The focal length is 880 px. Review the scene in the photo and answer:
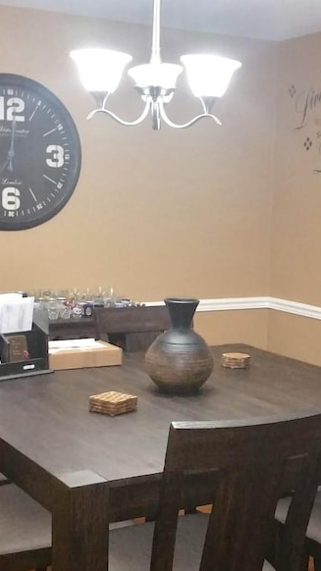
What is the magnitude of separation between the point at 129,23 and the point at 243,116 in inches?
32.4

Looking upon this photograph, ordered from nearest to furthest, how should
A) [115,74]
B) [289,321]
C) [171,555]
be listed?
[171,555] → [115,74] → [289,321]

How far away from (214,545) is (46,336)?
3.97ft

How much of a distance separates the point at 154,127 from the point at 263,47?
2.05m

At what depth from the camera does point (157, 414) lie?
239 centimetres

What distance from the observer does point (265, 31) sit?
4549 millimetres

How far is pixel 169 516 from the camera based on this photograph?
1.79m

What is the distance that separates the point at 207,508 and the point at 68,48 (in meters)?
2.27

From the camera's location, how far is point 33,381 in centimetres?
278

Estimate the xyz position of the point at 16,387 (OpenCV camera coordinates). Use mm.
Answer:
(-439, 310, 2688)

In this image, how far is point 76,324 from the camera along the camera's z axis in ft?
13.1

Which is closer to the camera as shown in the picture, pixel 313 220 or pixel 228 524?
pixel 228 524

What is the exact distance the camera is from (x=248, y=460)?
182 cm

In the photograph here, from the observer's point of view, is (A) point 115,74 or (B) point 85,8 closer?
(A) point 115,74

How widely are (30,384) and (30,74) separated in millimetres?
1966

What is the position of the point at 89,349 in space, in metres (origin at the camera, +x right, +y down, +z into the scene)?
(-0.24, 0.22, 3.04)

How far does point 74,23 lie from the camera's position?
14.0ft

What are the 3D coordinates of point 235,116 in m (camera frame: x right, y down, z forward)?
(0.40, -0.92, 4.79)

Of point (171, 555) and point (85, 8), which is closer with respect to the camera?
point (171, 555)

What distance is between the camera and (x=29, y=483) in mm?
1984

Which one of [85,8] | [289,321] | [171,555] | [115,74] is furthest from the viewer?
[289,321]

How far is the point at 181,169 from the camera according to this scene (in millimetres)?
4670

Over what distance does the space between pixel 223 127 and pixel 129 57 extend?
2.11m
